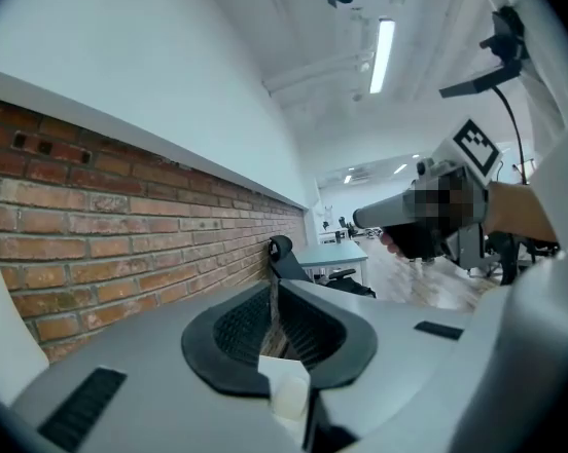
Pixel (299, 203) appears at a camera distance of 2.06m.
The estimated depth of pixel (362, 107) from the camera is 2.57m.
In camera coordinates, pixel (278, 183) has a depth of 1.26m.
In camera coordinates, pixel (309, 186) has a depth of 2.95m.
